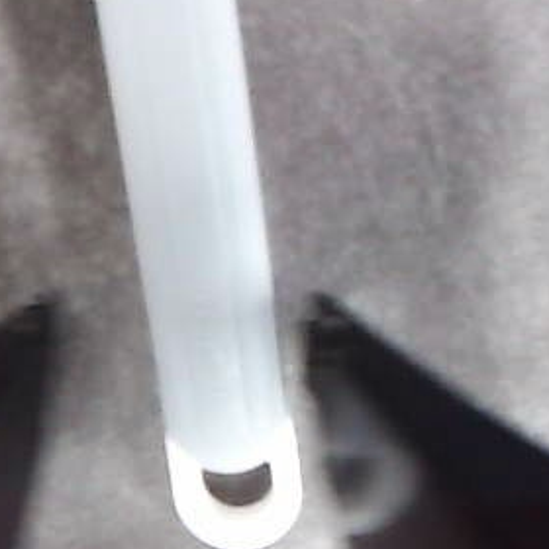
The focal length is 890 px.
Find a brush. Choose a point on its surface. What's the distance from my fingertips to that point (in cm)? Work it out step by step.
Where the fingertips would meet: at (178, 326), depth ≈ 13.3 cm
Brush: at (175, 108), depth ≈ 11.8 cm
Ahead = object depth - fingertip depth = 11.8 - 13.3 = -1.5 cm
Right of the fingertips ≈ 0.0 cm
Down from the fingertips ≈ -3.2 cm
Distance = sqrt(ahead^2 + right^2 + down^2) = sqrt((-1.5)^2 + 0.0^2 + (-3.2)^2) = 3.5 cm
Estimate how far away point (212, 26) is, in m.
0.117
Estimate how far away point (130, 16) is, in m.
0.116
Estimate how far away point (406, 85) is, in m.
0.140
